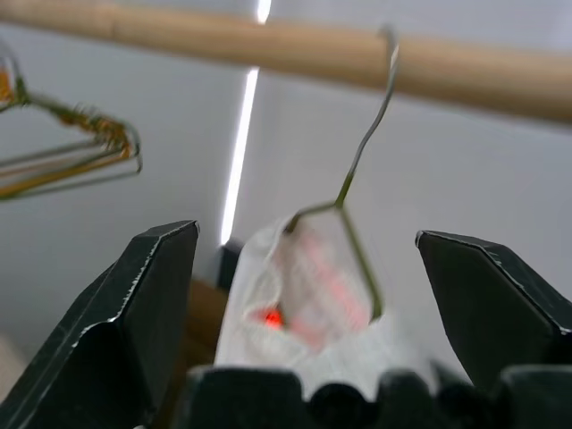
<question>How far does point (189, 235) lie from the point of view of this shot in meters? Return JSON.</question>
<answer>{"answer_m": 0.098}</answer>
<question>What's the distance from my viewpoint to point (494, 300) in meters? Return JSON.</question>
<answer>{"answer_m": 0.071}</answer>
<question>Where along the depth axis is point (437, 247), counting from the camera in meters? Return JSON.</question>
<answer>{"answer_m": 0.096}</answer>
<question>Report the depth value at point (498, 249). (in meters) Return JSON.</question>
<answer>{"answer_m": 0.077}</answer>
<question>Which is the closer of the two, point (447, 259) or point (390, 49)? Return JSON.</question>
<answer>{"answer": "point (447, 259)"}</answer>
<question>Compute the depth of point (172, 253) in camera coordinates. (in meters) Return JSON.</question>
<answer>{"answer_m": 0.081}</answer>
